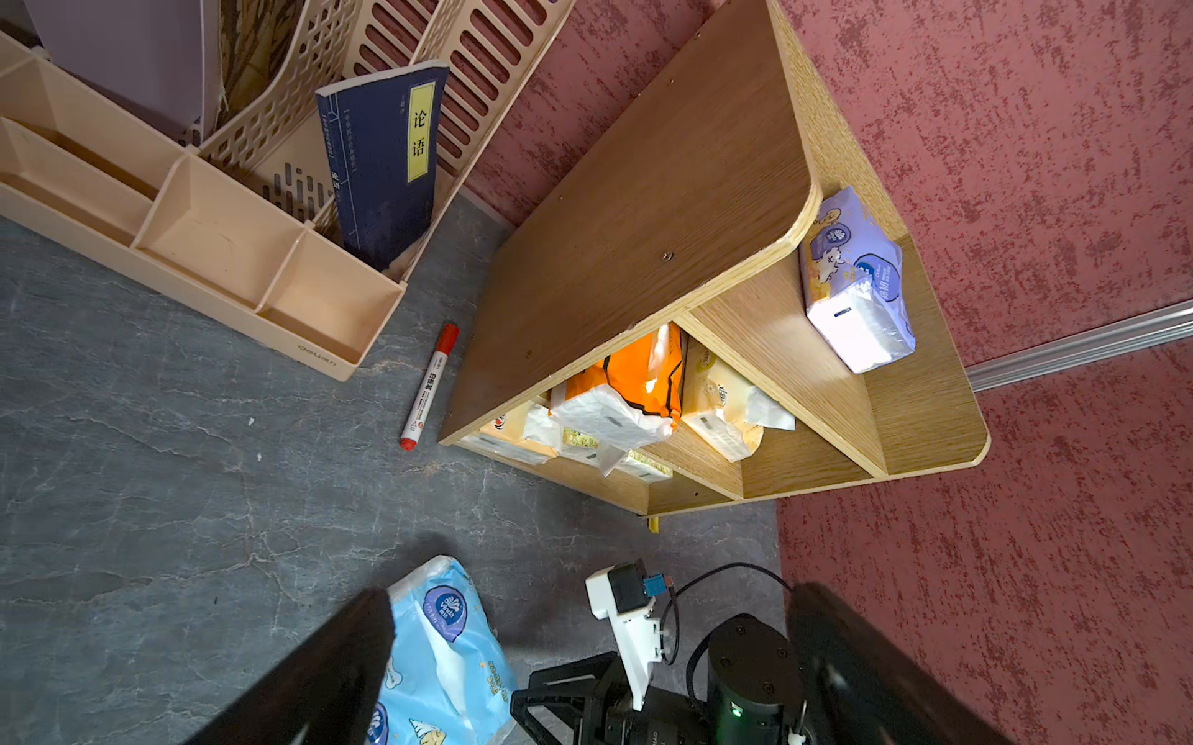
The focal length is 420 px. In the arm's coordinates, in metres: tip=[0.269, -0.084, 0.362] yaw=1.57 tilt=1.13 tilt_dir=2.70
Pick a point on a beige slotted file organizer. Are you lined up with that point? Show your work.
Beige slotted file organizer: at (146, 203)
Where the gripper would land if lowered straight down: (292, 606)
Error right in the picture ≈ -0.167 m
Error up in the picture ≈ 0.240 m
Picture right, in the arm's axes = (cos(yaw), sin(yaw)) = (cos(1.57), sin(1.57)) = (0.001, 1.000)
Picture up, in the arm's axes = (-sin(yaw), cos(yaw)) = (-1.000, 0.001)
Move = error right * picture right + error up * picture up = -0.167 * (0.001, 1.000) + 0.240 * (-1.000, 0.001) = (-0.240, -0.167) m
Target = tip + move = (0.269, -0.084) + (-0.240, -0.167) = (0.029, -0.251) m
Distance to move = sqrt((-0.240)^2 + (-0.167)^2) = 0.292 m
Lined up (within 0.02 m)? 0.292 >= 0.02, so no
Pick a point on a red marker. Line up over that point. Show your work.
Red marker: at (449, 334)
Where the gripper would land if lowered straight down: (292, 606)
Error right in the picture ≈ 0.080 m
Error up in the picture ≈ 0.260 m
Picture right, in the arm's axes = (cos(yaw), sin(yaw)) = (cos(1.57), sin(1.57)) = (0.001, 1.000)
Picture up, in the arm's axes = (-sin(yaw), cos(yaw)) = (-1.000, 0.001)
Move = error right * picture right + error up * picture up = 0.080 * (0.001, 1.000) + 0.260 * (-1.000, 0.001) = (-0.260, 0.080) m
Target = tip + move = (0.269, -0.084) + (-0.260, 0.080) = (0.009, -0.004) m
Distance to move = sqrt((-0.260)^2 + 0.080^2) = 0.272 m
Lined up already (within 0.02 m)? 0.272 >= 0.02, so no
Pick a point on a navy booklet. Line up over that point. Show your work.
Navy booklet: at (379, 110)
Where the gripper would land if lowered straight down: (292, 606)
Error right in the picture ≈ -0.060 m, ignoring height (the point only appears right of the landing spot because of the viewpoint)
Error up in the picture ≈ 0.343 m
Picture right, in the arm's axes = (cos(yaw), sin(yaw)) = (cos(1.57), sin(1.57)) = (0.001, 1.000)
Picture up, in the arm's axes = (-sin(yaw), cos(yaw)) = (-1.000, 0.001)
Move = error right * picture right + error up * picture up = -0.060 * (0.001, 1.000) + 0.343 * (-1.000, 0.001) = (-0.343, -0.060) m
Target = tip + move = (0.269, -0.084) + (-0.343, -0.060) = (-0.074, -0.144) m
Distance to move = sqrt((-0.343)^2 + (-0.060)^2) = 0.348 m
Lined up already (within 0.02 m)? 0.348 >= 0.02, so no
